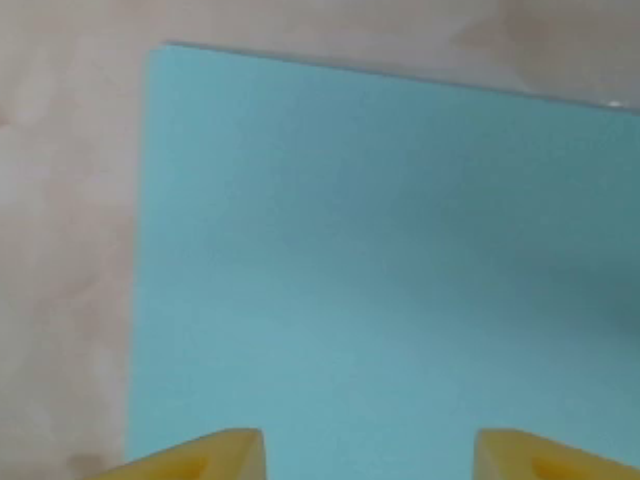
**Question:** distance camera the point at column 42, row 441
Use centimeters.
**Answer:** Roughly 16.4 cm.

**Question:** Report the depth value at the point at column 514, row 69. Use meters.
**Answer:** The depth is 0.113 m.

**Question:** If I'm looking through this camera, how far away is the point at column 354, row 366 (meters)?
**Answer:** The point at column 354, row 366 sits about 0.133 m away.

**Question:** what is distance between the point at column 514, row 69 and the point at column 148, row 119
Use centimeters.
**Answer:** About 6.2 cm apart.

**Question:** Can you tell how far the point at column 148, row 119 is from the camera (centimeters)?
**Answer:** I'd say 13.9 cm.

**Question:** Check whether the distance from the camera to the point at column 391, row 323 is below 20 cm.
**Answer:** Yes.

